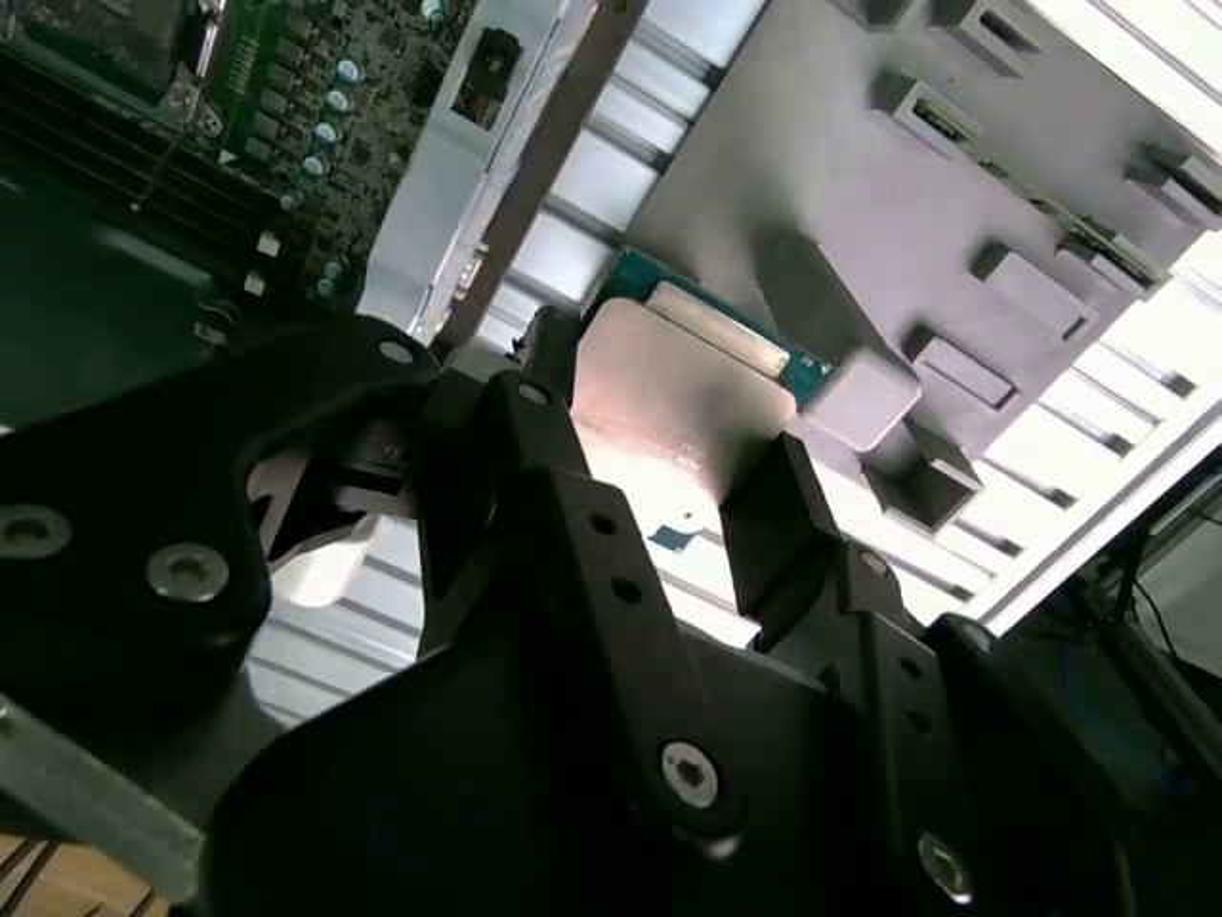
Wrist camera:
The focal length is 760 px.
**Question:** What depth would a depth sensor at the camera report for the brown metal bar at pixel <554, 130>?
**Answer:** 309 mm.

